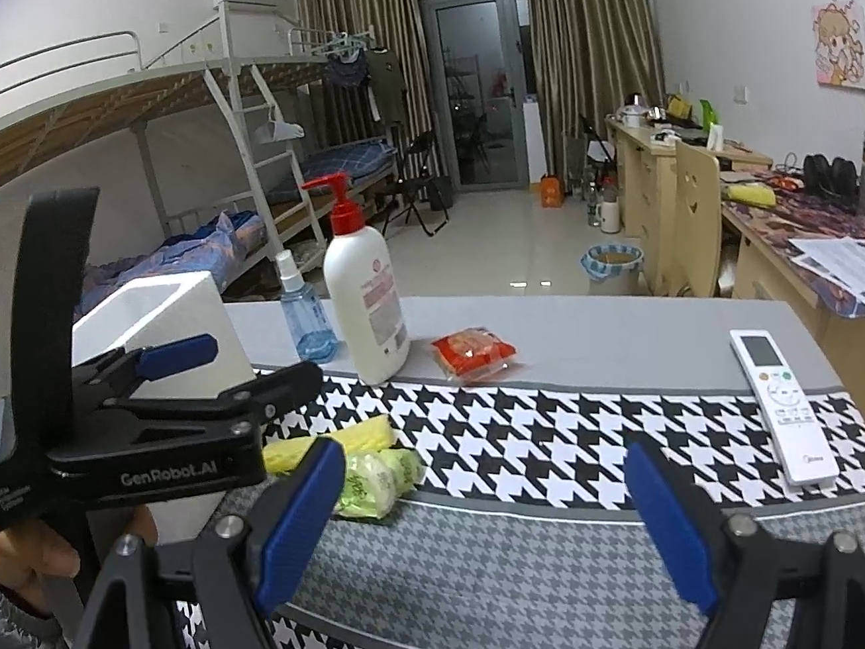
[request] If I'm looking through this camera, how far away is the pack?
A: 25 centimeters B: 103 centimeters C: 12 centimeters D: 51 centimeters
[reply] A: 25 centimeters
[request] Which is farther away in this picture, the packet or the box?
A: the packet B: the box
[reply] A: the packet
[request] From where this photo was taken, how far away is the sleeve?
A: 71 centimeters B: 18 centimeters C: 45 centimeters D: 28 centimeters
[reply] D: 28 centimeters
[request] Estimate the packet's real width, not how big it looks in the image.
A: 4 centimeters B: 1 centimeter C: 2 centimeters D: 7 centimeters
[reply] D: 7 centimeters
